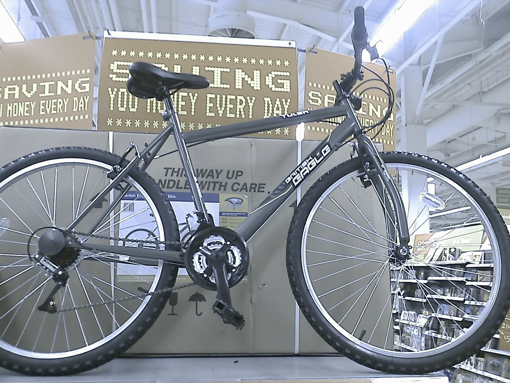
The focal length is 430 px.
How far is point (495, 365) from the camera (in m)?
3.557
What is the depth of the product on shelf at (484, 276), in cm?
343.0
